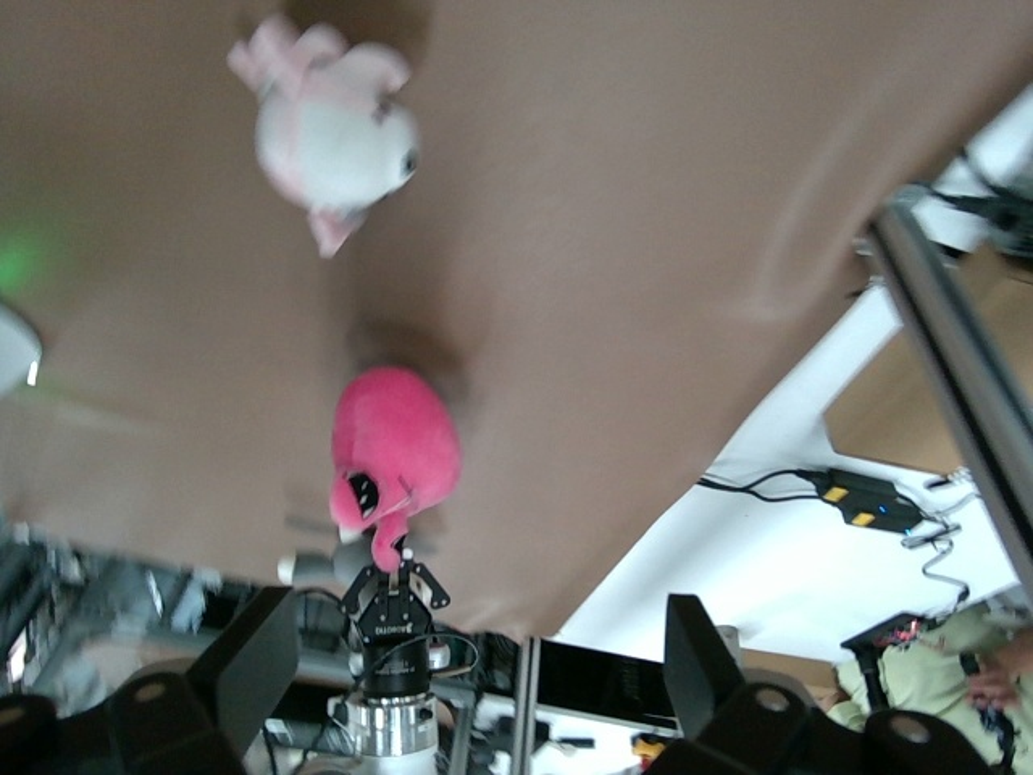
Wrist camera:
Operator: Is the hot-pink toy more than 34 cm in width?
Robot: no
Operator: Which is closer to where the photo was taken from, the puppy plush or the hot-pink toy?
Robot: Weighing the puppy plush against the hot-pink toy for camera distance, the nearer is the puppy plush.
Operator: Distance between the puppy plush seen at (330, 136) and the hot-pink toy seen at (394, 451) please
Robot: A string stretched from the puppy plush to the hot-pink toy would measure 33.1 cm.
